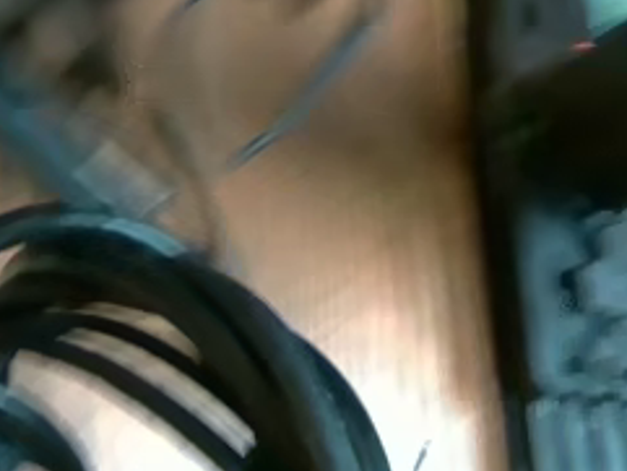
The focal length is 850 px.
(1) Which one is more in the foreground, point (542,396) or point (584,42)?
Solution: point (542,396)
(2) How far off is point (438,321) from whoever took this picture?
Solution: 30.9 centimetres
(3) Figure out whether point (576,323) or point (550,9) is nearer the camera.
Solution: point (576,323)
(4) What's the camera depth reading for point (217,94)?
Solution: 28.9 centimetres
(5) At what distance from the camera does point (383,100) appear?
Solution: 33.1 centimetres
